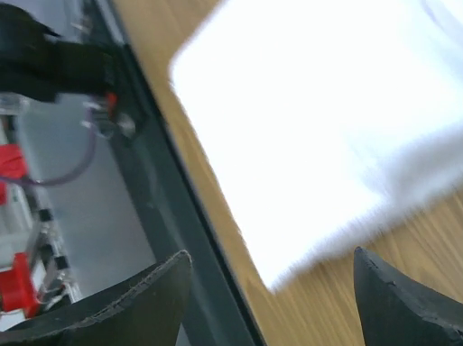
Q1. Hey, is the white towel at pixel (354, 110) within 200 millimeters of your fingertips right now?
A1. yes

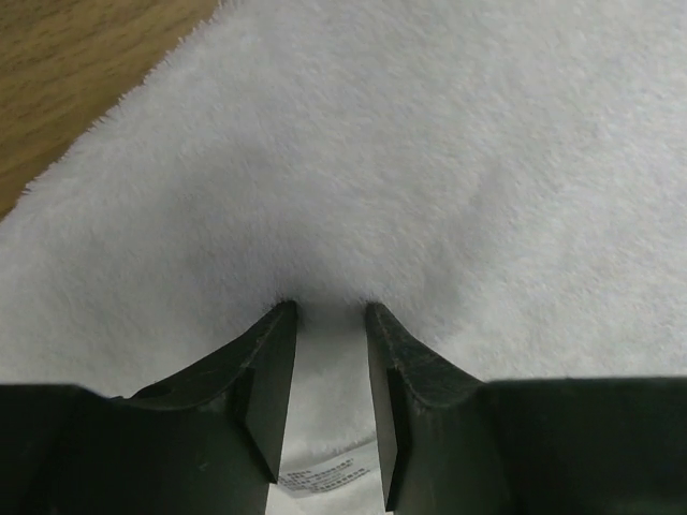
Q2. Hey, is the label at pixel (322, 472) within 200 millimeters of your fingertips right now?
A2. yes

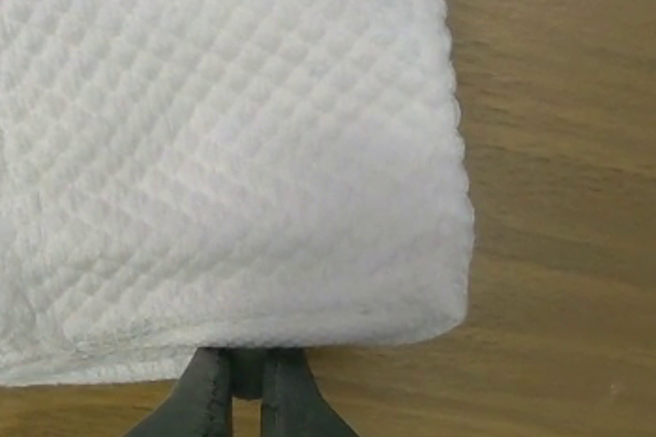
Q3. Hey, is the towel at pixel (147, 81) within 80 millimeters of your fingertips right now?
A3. yes

